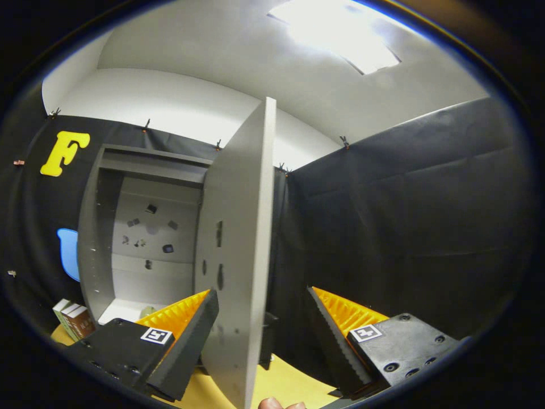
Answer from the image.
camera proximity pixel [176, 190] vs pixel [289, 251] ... pixel [176, 190]
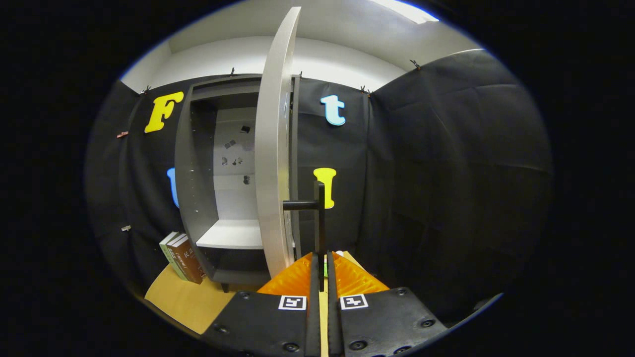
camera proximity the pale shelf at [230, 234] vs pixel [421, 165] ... the pale shelf at [230, 234]
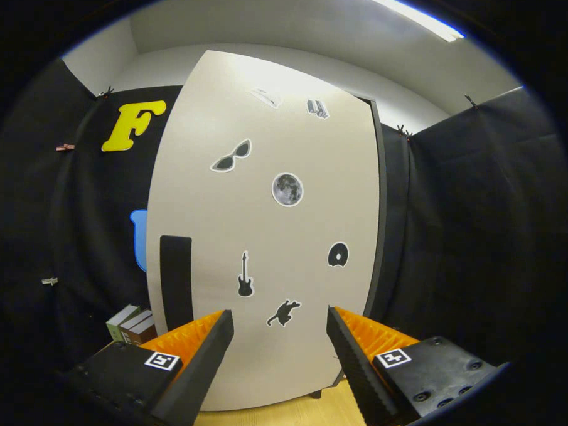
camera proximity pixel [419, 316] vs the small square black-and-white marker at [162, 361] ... the small square black-and-white marker at [162, 361]
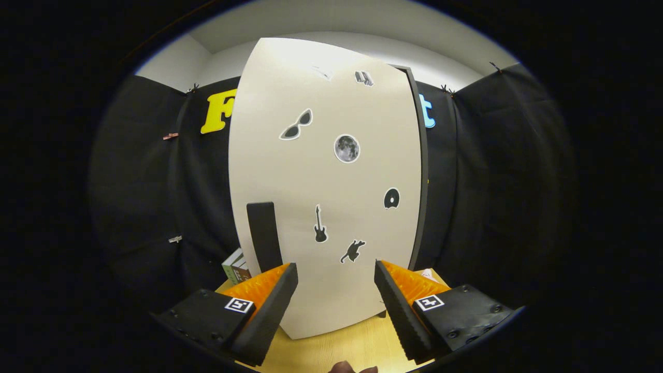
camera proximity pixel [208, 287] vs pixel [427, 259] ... pixel [208, 287]
